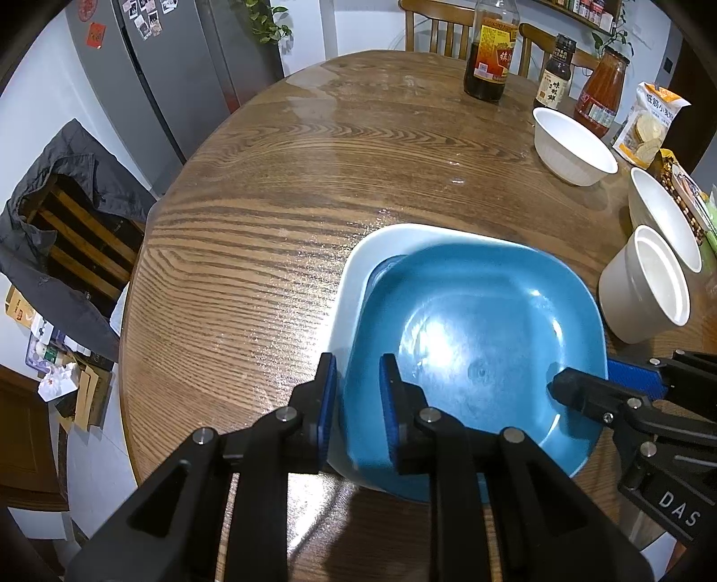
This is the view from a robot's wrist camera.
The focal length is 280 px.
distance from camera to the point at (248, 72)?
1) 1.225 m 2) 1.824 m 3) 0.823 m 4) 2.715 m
3)
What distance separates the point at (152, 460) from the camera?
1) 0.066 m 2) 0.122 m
2)
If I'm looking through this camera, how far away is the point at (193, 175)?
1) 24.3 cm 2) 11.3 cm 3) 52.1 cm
1)
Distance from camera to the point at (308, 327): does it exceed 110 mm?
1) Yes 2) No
1)
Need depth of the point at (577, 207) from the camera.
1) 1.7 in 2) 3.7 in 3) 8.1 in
3)
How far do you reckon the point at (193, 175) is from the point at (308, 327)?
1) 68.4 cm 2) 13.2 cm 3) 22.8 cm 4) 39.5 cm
3)
